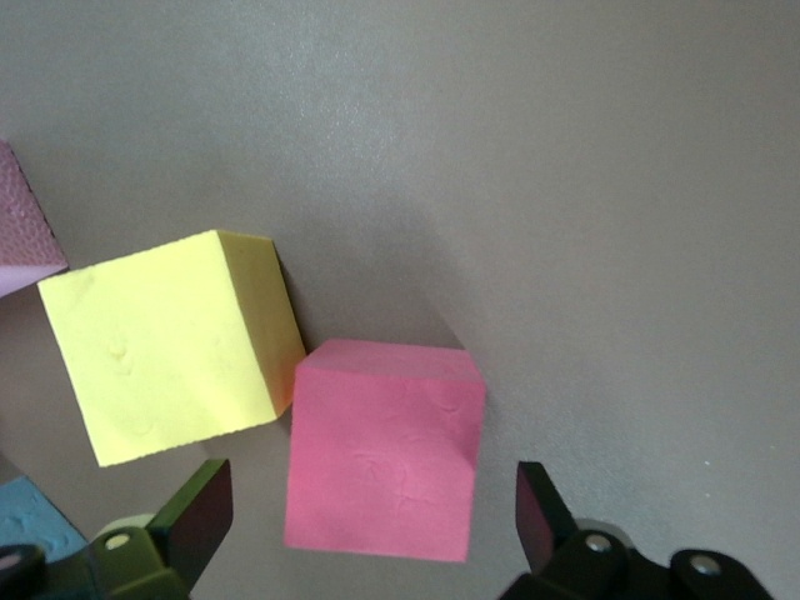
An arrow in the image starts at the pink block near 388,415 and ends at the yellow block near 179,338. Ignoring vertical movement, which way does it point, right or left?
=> Left
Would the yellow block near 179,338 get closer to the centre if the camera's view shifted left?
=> Yes
